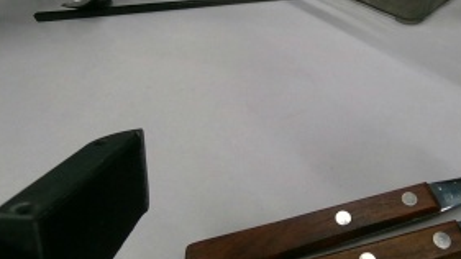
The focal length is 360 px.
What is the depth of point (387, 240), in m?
0.126
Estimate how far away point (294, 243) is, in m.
0.129
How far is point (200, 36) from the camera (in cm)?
24.4
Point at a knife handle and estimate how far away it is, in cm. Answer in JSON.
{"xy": [233, 254], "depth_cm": 12.8}
